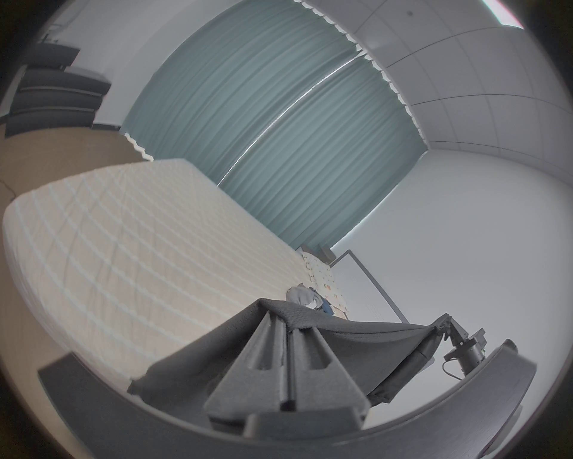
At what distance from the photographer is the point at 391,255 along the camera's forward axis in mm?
1388

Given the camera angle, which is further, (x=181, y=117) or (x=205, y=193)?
(x=181, y=117)

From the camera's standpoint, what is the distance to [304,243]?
2.159 m

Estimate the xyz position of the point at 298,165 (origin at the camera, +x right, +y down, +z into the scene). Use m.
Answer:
(0.147, -0.740, 1.710)

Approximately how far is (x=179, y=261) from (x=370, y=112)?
237.2cm

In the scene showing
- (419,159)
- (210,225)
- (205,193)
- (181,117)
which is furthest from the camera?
(419,159)

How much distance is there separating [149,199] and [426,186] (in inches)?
101.86

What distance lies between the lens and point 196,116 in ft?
4.406

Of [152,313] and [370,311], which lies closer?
[152,313]

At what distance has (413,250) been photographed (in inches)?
48.01

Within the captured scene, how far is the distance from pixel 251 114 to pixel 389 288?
2.216m

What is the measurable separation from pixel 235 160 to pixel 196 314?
161.0 cm

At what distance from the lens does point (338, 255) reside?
199.1cm

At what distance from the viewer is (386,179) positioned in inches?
73.64

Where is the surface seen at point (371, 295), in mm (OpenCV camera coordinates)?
(793, 614, 1258)

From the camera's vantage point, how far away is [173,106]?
123.6cm

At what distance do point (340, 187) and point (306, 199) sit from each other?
1.510 feet

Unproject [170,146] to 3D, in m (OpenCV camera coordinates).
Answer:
(-1.369, -0.975, 1.428)

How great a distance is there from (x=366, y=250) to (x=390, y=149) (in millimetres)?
1413

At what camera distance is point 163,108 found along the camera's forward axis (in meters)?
1.218

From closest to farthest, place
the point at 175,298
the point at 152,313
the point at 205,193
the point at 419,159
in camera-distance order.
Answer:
the point at 152,313
the point at 175,298
the point at 205,193
the point at 419,159

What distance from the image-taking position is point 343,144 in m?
1.649
